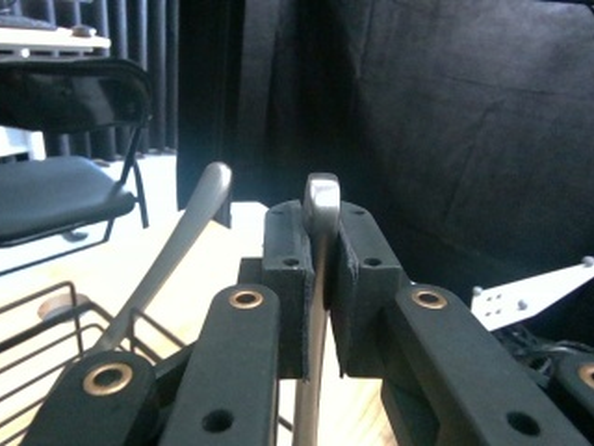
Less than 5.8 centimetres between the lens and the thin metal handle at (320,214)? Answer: no
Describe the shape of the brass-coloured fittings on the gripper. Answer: Round, like rings
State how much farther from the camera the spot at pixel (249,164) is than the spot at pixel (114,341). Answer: approx. 135 centimetres
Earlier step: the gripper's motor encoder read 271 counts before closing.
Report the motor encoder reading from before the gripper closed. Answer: The motor encoder read 271 counts before the gripper closed.
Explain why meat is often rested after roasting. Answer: Resting lets the juices settle back into the meat, so less is lost when it is carved.
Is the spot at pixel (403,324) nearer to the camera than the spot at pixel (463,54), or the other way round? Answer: the spot at pixel (403,324)
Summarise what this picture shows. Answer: A black robotic gripper holds a slim metal handle upright beside a wire rack, with a chair and dark curtains in the background.
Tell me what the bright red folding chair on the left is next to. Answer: The chair on the left is black, not red, and it is next to a white table.
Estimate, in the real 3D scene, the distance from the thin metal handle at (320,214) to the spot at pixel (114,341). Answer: approx. 16 centimetres
